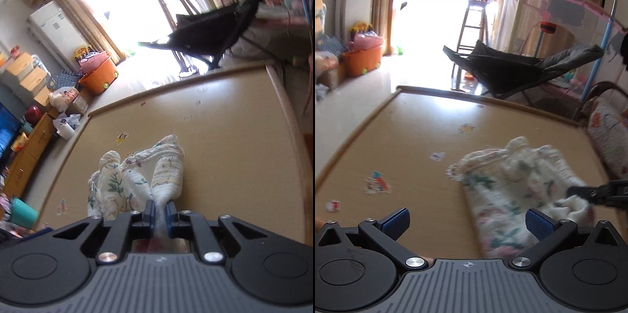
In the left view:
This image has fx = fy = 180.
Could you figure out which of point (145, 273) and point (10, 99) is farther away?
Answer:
Point (10, 99) is more distant.
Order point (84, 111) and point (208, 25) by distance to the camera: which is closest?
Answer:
I'd say point (208, 25).
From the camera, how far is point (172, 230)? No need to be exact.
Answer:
Approximately 9 centimetres.
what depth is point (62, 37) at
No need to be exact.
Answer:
Looks like 209 centimetres.
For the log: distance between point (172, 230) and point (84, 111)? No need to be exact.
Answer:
Estimated: 224 centimetres.
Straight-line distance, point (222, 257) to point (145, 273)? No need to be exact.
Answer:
I get 3 centimetres.
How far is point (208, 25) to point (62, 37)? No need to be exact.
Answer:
~260 centimetres
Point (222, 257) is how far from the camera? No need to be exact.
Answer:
The camera is 5 centimetres from point (222, 257).
